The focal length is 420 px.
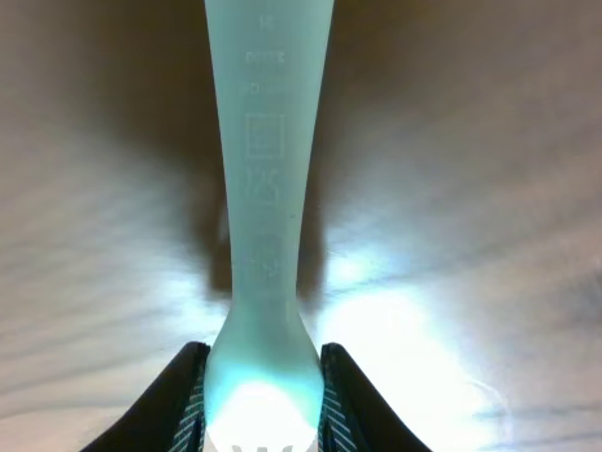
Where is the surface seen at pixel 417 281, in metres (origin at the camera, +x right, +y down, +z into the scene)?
(0.028, 0.014, 0.108)

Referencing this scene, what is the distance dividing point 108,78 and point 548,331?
0.406 feet

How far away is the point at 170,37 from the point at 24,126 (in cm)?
3.8

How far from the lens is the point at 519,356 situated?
12.2 cm

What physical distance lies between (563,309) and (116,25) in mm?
124

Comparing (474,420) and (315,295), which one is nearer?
(315,295)

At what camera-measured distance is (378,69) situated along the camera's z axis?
0.271 feet

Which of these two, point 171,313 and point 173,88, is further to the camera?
point 171,313

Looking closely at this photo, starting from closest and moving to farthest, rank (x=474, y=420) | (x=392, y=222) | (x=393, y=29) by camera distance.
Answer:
(x=393, y=29) → (x=392, y=222) → (x=474, y=420)

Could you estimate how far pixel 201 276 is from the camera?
10.5 centimetres

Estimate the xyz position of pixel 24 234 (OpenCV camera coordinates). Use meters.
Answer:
(-0.068, 0.002, 0.097)

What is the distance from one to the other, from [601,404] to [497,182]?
0.279 ft

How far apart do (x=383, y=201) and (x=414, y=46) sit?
0.033 meters

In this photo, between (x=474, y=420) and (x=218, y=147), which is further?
(x=474, y=420)

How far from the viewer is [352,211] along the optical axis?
3.84 inches

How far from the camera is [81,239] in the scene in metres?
0.098

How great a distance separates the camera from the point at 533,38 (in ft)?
0.267

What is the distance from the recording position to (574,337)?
0.389 feet

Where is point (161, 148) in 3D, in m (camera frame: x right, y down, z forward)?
(-0.030, -0.017, 0.088)

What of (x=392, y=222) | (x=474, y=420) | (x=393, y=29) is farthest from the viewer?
(x=474, y=420)

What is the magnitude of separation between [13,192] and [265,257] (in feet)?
0.202

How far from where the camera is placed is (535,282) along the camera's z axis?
10.9 cm

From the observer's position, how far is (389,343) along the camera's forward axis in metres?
0.118
